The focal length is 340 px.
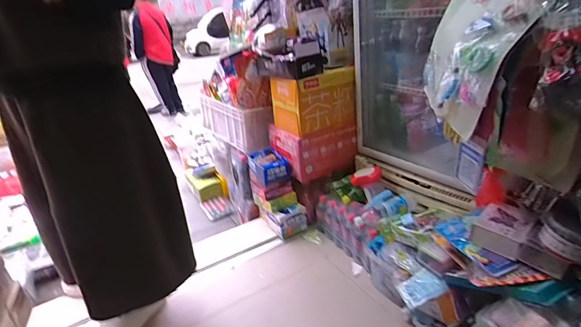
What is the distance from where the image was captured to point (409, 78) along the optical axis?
1203mm

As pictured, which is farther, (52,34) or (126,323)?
(126,323)

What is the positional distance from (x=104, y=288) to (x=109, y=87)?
46.8 centimetres

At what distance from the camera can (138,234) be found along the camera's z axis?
823 millimetres

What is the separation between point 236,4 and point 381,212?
1.322 m

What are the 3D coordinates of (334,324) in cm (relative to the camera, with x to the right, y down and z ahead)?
(13.4, 49.0, 104.4)

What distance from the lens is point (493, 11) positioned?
0.677 m

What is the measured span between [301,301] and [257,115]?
2.482 ft

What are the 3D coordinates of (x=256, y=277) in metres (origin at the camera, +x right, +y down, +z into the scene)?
(-0.121, 0.400, 1.211)

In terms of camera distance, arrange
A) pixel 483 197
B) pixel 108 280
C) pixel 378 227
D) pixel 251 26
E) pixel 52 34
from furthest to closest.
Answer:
pixel 251 26
pixel 378 227
pixel 483 197
pixel 108 280
pixel 52 34

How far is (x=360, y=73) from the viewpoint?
4.329ft

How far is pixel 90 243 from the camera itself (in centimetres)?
78.5

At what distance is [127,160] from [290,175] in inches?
26.88

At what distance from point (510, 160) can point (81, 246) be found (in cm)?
96.5

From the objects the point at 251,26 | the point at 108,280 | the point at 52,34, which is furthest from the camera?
the point at 251,26

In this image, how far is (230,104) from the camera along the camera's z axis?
1.534m

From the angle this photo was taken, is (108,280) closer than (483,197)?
Yes

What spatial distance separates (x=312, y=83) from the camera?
4.118ft

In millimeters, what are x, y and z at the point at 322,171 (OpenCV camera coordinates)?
(129, 31, 1403)

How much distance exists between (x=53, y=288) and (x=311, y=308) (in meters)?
1.123

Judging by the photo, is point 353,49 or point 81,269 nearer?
point 81,269

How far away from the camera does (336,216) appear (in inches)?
50.29

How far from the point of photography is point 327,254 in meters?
1.280
